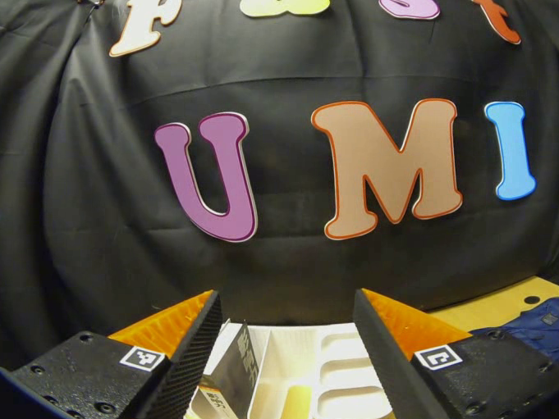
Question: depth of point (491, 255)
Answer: 544 mm.

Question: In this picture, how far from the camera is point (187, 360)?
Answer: 83 mm.

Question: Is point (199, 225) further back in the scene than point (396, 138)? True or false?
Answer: True.

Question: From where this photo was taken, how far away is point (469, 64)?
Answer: 443 mm.

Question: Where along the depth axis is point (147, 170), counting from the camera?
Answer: 568 mm.

